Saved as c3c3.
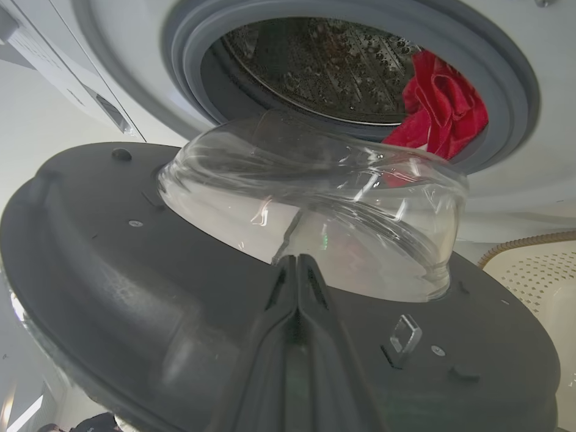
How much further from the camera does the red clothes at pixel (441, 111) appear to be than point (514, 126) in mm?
110 mm

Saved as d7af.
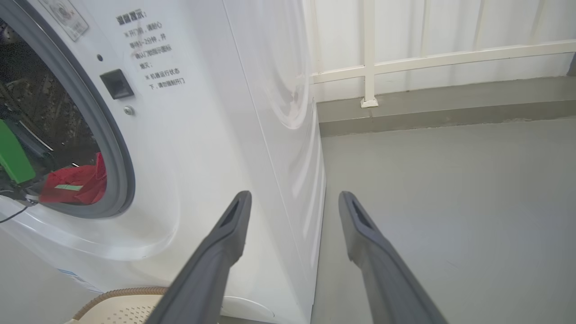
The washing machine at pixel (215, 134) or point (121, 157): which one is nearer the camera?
the washing machine at pixel (215, 134)

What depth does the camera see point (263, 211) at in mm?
201 mm

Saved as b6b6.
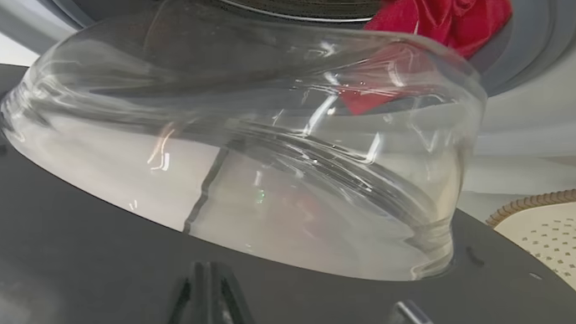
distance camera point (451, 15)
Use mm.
306 mm

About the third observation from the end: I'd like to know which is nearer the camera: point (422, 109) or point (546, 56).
point (546, 56)

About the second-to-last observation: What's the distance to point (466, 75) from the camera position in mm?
809 mm

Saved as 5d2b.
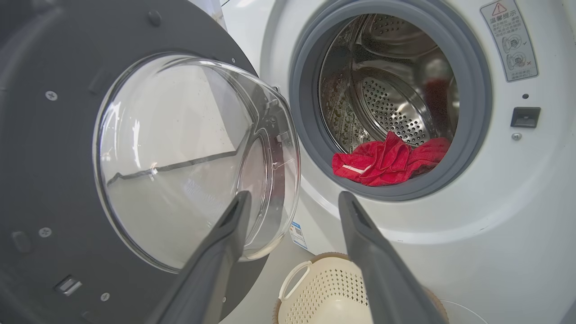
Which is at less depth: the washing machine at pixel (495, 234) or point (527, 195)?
point (527, 195)

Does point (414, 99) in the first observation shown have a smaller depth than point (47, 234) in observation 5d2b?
nope

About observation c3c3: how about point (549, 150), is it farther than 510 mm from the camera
nope

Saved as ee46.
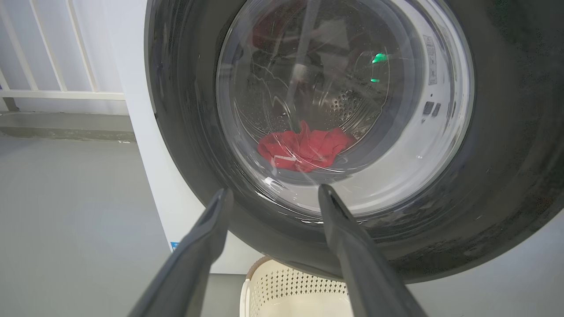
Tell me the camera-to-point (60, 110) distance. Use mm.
1029 mm

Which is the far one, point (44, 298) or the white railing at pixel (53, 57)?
the white railing at pixel (53, 57)

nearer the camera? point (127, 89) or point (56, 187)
point (127, 89)

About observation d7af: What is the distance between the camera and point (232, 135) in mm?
159 mm

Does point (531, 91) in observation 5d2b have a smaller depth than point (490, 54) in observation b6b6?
yep

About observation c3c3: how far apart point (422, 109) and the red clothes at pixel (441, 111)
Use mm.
42 mm

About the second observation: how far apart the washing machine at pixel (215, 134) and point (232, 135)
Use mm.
11 mm

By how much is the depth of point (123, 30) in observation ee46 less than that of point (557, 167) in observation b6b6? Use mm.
154 mm

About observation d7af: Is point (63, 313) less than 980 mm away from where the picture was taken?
yep

